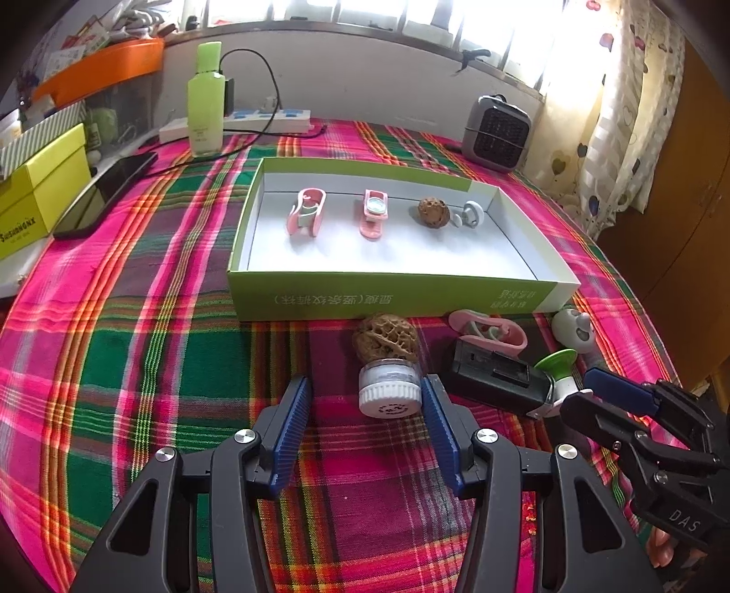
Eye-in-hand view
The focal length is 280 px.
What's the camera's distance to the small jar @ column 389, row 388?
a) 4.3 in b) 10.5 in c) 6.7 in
a
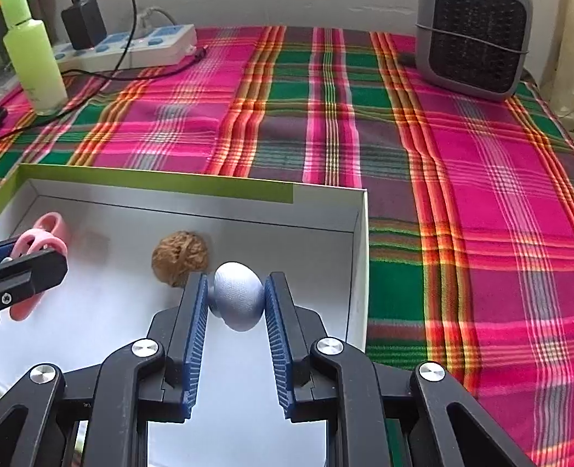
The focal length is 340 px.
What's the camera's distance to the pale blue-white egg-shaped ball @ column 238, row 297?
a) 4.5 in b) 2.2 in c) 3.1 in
a
